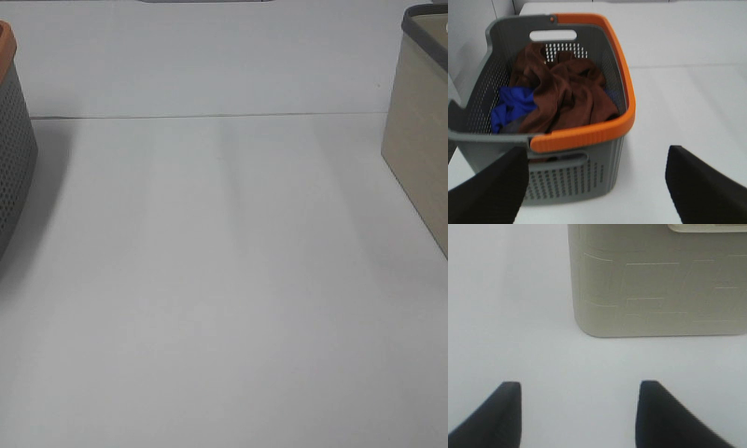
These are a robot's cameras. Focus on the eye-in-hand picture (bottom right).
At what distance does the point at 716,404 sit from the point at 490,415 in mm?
325

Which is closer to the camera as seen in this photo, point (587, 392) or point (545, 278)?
point (587, 392)

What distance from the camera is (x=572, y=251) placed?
295 mm

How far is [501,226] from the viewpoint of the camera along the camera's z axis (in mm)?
507

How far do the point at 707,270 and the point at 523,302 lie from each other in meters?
0.22

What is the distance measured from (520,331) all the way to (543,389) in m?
0.08

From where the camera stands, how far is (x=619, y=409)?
0.37m

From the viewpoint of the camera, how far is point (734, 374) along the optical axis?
0.40 m

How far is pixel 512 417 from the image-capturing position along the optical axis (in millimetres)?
105

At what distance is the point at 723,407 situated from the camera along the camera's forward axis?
0.38 meters

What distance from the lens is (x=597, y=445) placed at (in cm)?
35.0

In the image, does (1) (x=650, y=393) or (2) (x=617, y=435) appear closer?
(1) (x=650, y=393)

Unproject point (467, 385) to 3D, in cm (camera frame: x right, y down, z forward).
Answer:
(-13.0, 5.0, 37.4)

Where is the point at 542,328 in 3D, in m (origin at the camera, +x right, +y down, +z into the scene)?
(-0.062, -0.009, 0.419)

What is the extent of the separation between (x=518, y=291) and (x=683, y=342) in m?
0.20

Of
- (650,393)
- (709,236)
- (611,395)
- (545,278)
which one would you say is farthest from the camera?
(545,278)

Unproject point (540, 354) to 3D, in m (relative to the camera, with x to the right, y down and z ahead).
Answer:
(-0.061, 0.020, 0.400)

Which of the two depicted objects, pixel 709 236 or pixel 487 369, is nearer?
pixel 709 236

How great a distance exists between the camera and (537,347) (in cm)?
40.5

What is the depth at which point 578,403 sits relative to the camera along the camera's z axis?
14.62 inches

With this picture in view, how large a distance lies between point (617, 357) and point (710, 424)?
0.11m

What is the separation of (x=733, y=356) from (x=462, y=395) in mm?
285

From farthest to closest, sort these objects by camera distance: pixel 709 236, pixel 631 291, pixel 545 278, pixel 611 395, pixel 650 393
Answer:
pixel 545 278 > pixel 611 395 > pixel 631 291 > pixel 709 236 > pixel 650 393
